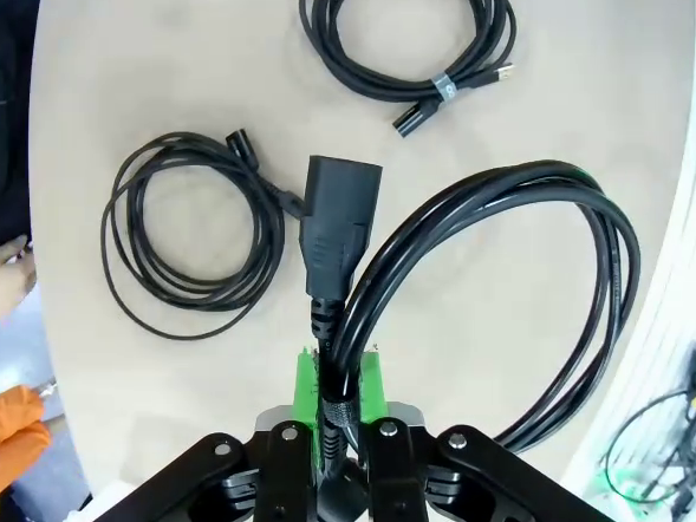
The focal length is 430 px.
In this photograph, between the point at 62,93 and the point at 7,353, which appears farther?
the point at 7,353

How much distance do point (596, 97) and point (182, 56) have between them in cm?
32.0

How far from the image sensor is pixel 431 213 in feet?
0.423

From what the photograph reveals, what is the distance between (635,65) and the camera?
0.835ft

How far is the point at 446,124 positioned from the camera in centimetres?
29.2

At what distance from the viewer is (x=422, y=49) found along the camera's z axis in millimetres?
276

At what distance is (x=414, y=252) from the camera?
129 millimetres

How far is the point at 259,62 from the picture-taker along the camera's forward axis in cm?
29.2

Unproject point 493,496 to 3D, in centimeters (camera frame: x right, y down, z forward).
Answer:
(3.4, 5.4, 8.5)

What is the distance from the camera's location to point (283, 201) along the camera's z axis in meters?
0.314

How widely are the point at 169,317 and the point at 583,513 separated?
0.369 m

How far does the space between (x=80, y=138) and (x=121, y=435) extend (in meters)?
0.342

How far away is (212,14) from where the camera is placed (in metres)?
0.282

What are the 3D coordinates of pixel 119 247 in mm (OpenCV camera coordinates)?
(-199, -13, 339)

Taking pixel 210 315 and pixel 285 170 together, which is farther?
pixel 210 315

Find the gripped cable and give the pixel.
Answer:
(342, 234)

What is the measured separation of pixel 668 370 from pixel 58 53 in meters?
0.828

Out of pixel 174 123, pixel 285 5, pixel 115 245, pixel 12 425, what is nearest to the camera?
pixel 285 5
